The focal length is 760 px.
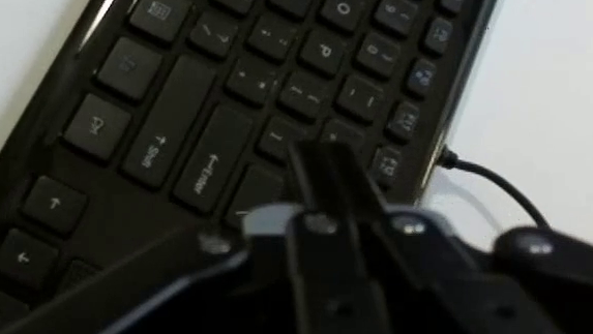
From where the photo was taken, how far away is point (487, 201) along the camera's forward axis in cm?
31.8

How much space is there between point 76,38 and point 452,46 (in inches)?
5.60

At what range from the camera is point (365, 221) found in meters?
0.14

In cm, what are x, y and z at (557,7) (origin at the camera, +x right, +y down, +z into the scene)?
(11.2, -7.0, 35.1)

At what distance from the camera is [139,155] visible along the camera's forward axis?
24.7cm

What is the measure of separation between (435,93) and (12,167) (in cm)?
15.5

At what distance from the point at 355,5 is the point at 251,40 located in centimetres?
4.3

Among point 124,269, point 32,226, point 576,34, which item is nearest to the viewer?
point 124,269

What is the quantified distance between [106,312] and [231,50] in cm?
17.7

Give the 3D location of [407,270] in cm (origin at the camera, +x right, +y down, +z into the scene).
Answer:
(1.6, 1.5, 11.9)

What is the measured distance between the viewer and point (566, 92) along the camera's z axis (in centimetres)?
34.3

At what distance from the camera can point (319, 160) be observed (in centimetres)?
15.9

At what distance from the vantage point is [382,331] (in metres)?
0.10

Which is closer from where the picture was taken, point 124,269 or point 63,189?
point 124,269

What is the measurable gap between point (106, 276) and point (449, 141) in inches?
8.88

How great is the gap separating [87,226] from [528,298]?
0.537 feet

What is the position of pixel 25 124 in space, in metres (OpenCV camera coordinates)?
(-0.090, -0.014, 0.241)

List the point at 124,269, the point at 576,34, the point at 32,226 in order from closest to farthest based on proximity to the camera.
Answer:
the point at 124,269 → the point at 32,226 → the point at 576,34

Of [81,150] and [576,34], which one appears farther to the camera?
[576,34]

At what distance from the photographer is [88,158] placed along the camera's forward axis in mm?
244

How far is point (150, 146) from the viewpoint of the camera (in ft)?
0.82

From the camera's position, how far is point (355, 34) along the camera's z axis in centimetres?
28.7
